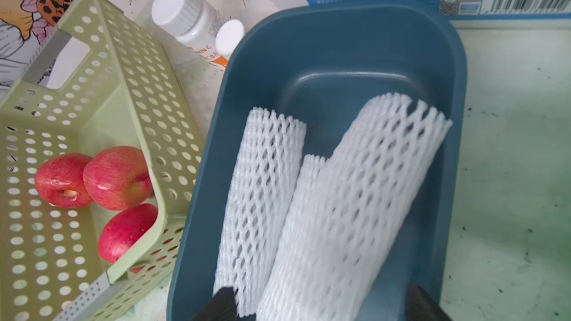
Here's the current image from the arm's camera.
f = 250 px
| the dark blue plastic tub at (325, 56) distance along gripper axis | 171 millimetres |
| the dark blue plastic tub above/below tool axis (wrist cam) | up 59 millimetres |
| the red apple at (61, 190) left or right of hand | left |
| the red apple at (61, 190) ahead of fingertips along the approach axis | 171 millimetres |
